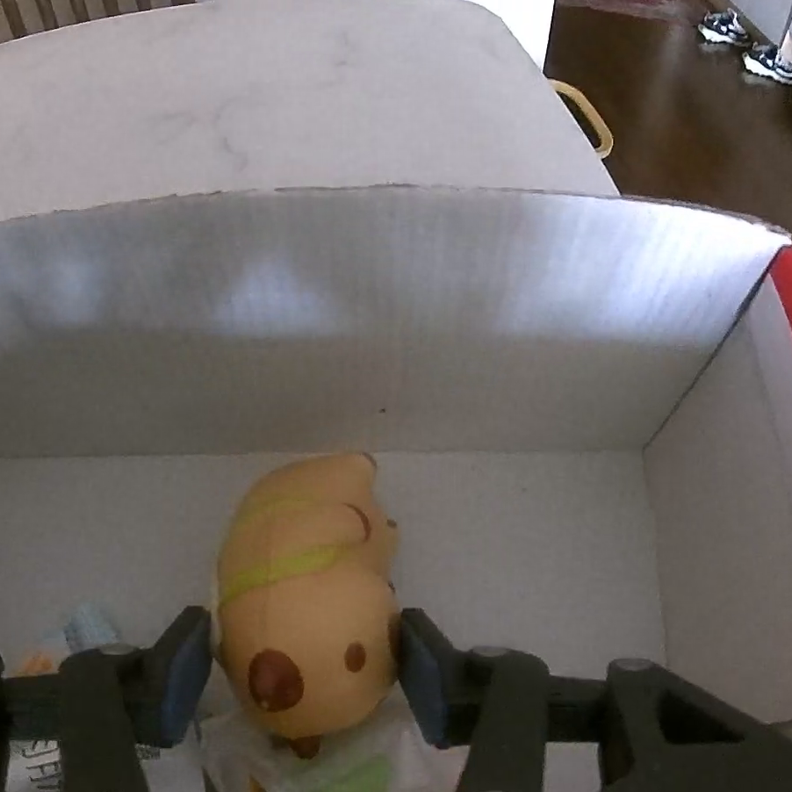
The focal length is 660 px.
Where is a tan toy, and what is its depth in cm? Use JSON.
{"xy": [306, 605], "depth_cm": 12.5}
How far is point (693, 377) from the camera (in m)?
0.165
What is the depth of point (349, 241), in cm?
13.5
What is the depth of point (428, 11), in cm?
35.1
